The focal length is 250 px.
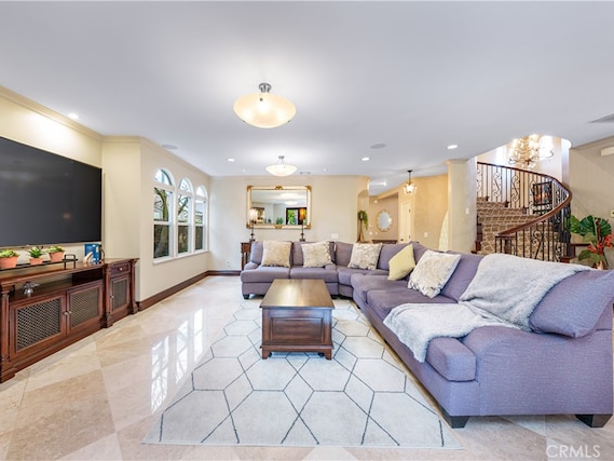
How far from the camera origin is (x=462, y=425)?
1.62 m

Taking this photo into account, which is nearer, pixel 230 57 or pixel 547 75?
pixel 230 57

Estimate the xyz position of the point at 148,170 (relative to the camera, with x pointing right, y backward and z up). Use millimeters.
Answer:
(-2544, -3838, 966)

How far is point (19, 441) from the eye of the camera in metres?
1.38

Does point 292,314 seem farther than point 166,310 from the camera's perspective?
No

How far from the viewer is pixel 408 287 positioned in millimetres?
3233

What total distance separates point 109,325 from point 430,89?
4.60 metres

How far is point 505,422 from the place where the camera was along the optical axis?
1.69 meters

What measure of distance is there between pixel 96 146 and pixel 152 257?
1839mm

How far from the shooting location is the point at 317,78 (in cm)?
231

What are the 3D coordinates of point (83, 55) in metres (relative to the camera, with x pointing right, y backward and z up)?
(-1.81, -1.91, 1.41)

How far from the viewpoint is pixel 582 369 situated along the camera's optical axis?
1.62 m

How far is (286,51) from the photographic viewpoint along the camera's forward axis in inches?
76.4

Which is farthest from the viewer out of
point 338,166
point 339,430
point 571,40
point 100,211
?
point 338,166

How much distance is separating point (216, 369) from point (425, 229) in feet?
21.3

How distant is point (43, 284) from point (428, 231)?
773 centimetres

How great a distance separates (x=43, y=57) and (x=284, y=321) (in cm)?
303

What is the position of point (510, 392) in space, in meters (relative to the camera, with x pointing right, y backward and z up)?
(1.24, -1.59, -0.99)

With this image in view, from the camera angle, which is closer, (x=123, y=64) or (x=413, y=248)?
(x=123, y=64)

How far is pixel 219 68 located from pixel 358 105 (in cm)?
152

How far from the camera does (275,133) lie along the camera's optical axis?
3614mm

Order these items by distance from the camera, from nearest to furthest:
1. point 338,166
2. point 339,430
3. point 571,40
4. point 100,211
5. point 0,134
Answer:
point 339,430
point 571,40
point 0,134
point 100,211
point 338,166

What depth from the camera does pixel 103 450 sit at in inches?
53.0
